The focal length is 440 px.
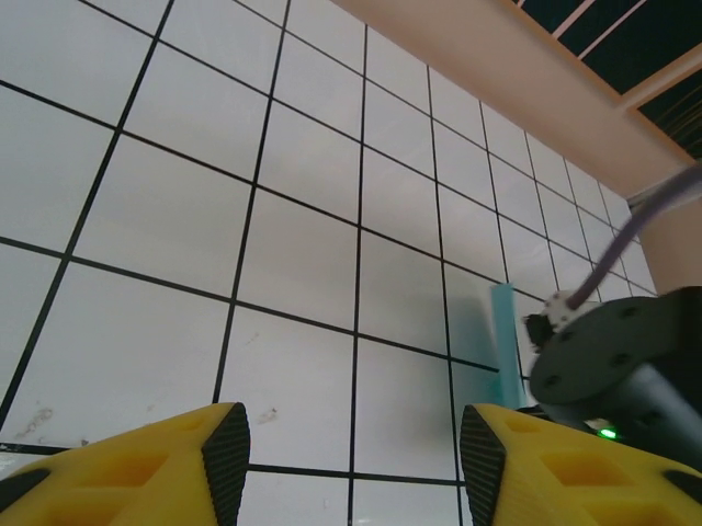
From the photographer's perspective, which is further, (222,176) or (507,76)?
(507,76)

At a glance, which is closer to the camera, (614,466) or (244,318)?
(614,466)

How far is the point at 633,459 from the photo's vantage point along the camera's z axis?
67mm

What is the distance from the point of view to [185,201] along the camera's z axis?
300 mm

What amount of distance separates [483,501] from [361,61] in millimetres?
489

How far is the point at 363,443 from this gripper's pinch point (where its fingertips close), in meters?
0.23

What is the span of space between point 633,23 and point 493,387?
0.50 metres

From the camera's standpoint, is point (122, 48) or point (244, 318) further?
point (122, 48)

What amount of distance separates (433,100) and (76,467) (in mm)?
555

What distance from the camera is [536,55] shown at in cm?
58.6

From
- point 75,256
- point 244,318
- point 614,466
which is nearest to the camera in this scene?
point 614,466

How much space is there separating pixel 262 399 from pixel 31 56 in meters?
0.27

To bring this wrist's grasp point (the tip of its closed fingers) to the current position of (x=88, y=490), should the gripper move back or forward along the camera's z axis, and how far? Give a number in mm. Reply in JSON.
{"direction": "back", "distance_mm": 34}

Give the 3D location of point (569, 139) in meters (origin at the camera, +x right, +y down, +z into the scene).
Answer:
(0.364, -0.207, 0.709)

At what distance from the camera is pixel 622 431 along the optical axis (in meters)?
0.14

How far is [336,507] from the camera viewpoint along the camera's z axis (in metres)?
0.28

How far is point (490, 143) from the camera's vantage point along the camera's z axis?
0.58 meters

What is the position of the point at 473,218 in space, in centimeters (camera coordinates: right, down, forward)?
(14.0, -5.3, 49.0)

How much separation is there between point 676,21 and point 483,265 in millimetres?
414

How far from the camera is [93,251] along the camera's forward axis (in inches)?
10.00

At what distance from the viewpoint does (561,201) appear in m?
0.64

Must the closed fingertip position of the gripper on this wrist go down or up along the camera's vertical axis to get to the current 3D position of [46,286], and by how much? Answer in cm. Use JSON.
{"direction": "up", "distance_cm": 2.3}

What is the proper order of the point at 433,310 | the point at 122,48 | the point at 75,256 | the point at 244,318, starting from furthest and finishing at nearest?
the point at 433,310 → the point at 122,48 → the point at 244,318 → the point at 75,256

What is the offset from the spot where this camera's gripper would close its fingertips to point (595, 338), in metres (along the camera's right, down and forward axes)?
(0.096, -0.005, 0.077)

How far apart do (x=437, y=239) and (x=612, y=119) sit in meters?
0.45

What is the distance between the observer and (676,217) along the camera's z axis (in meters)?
0.79

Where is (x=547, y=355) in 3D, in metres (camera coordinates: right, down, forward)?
(0.085, 0.039, 0.185)
